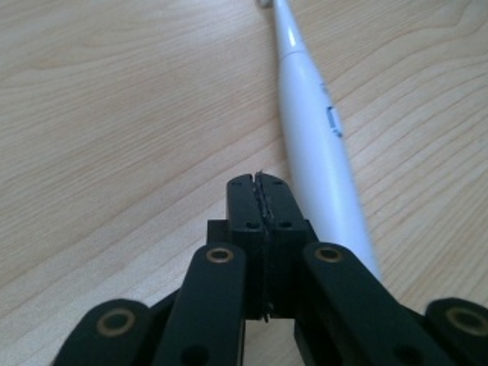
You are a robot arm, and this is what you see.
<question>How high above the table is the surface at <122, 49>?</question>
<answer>It's 0 cm up.</answer>
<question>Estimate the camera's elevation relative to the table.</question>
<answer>It's 14 cm up.</answer>
